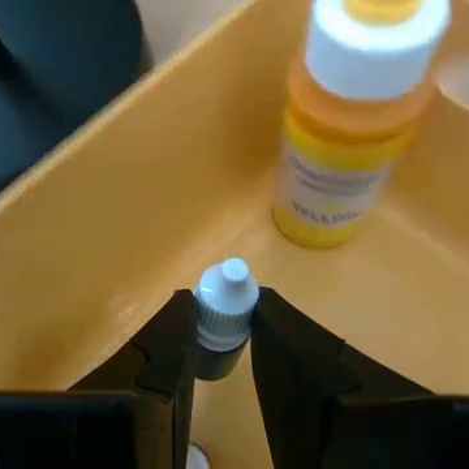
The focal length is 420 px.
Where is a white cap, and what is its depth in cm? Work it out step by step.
Position in the image: (364, 59)
Edges: (306, 50), (434, 50)
Size in pixels = 434 - 306 = 128 px
Real size ~ 2.6 cm
Depth = focal length * real size / size in pixels = 420 * 2.6 / 128 = 8.5 cm
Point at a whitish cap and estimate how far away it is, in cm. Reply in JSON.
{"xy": [226, 302], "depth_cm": 9.6}
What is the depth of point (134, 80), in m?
0.189
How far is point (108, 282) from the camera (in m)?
0.144
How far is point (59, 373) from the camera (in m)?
0.147
